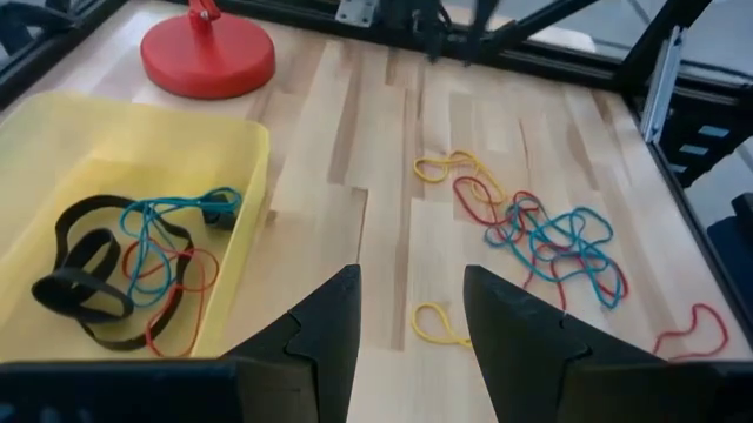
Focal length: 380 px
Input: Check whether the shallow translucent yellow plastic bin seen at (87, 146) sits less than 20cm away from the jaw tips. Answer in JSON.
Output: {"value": false}
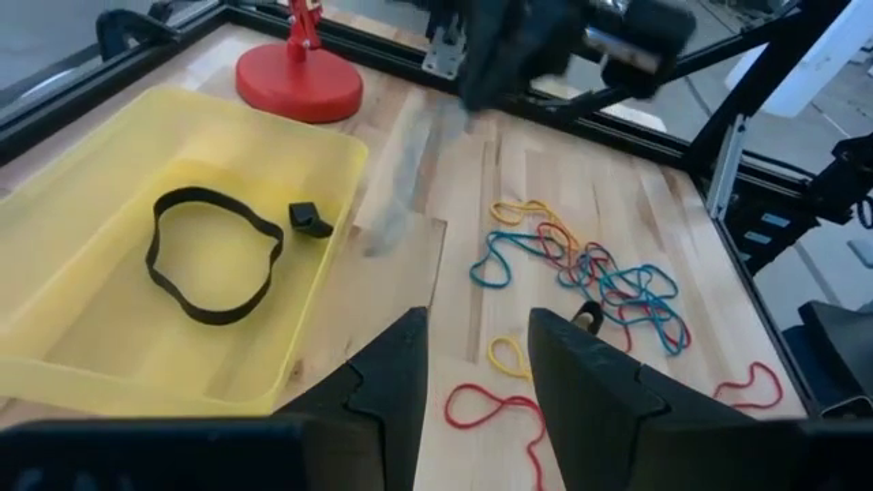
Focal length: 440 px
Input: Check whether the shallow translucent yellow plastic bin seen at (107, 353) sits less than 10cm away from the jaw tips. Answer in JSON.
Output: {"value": false}
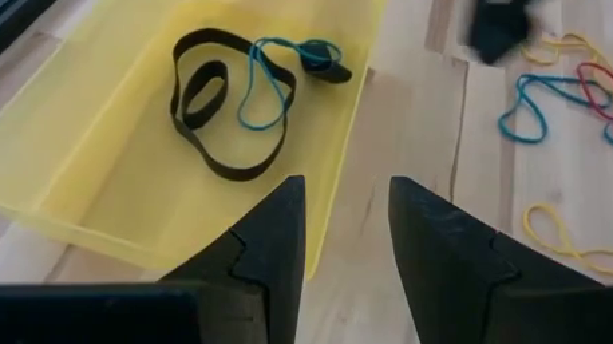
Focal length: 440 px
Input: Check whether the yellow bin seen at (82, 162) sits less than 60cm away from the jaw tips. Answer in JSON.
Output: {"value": true}
